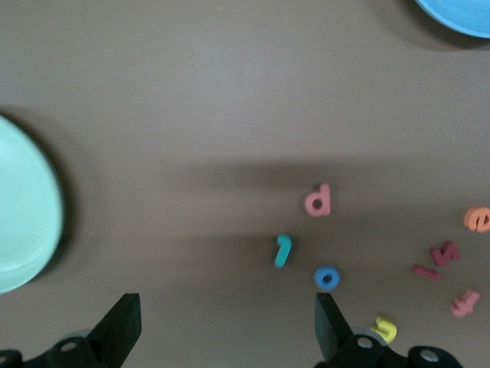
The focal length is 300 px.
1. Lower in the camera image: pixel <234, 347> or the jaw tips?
pixel <234, 347>
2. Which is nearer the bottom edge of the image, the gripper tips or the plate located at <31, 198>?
the gripper tips
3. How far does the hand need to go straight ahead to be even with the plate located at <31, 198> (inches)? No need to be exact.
6 inches
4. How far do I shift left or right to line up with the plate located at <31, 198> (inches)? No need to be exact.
left by 8 inches
